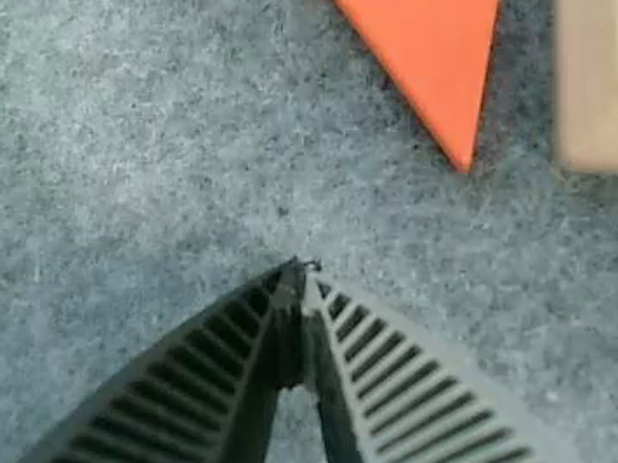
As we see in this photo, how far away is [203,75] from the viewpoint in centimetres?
14.8

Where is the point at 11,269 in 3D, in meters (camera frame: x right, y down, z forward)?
(-0.056, 0.007, 0.153)

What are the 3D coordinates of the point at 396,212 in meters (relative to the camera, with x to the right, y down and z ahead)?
(0.016, -0.003, 0.139)

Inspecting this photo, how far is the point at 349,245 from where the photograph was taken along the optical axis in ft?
0.461

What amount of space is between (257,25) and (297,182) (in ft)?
0.104

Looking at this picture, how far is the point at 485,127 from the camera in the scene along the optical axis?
0.137m

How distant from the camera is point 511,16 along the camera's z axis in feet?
0.451

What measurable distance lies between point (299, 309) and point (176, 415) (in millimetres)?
31

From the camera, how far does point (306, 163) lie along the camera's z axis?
0.143m

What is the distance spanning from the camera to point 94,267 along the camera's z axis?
15.0cm

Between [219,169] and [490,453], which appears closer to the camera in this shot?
[490,453]

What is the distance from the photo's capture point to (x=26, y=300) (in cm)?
15.2

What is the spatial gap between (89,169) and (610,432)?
10.4cm

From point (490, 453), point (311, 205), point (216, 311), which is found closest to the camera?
point (490, 453)

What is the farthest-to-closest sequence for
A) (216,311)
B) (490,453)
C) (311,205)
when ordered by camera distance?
1. (311,205)
2. (216,311)
3. (490,453)

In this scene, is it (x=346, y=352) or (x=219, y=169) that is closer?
(x=346, y=352)

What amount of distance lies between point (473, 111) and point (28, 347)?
9.2cm

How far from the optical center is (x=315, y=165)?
0.143 meters

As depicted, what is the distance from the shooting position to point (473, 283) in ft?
0.445

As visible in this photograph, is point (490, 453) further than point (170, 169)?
No

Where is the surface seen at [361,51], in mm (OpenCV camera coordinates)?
(10, -33, 142)

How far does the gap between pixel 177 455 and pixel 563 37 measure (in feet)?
0.292

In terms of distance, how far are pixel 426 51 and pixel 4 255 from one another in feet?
0.290
